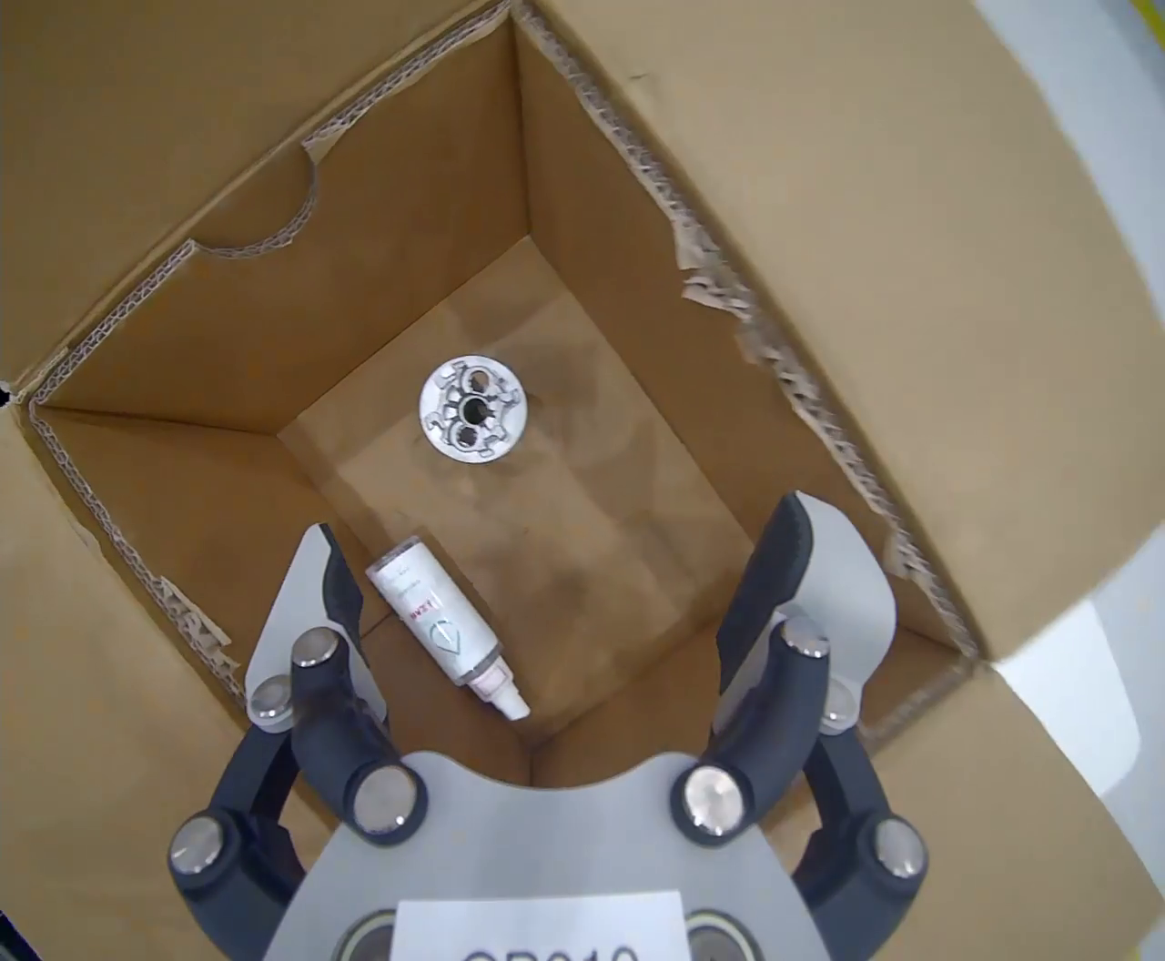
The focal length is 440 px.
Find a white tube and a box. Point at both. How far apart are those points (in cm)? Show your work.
White tube: at (410, 579), depth ~ 27.3 cm
Box: at (758, 251), depth ~ 14.7 cm
Gap across the image ~ 21.5 cm
Depth gap = 27.3 - 14.7 = 12.6 cm
Distance = sqrt(gap across the image**2 + depth gap**2) = sqrt(21.5**2 + 12.6**2) = 24.9 cm
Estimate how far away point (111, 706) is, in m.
0.147
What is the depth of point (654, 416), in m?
0.305
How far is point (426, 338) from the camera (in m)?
0.302
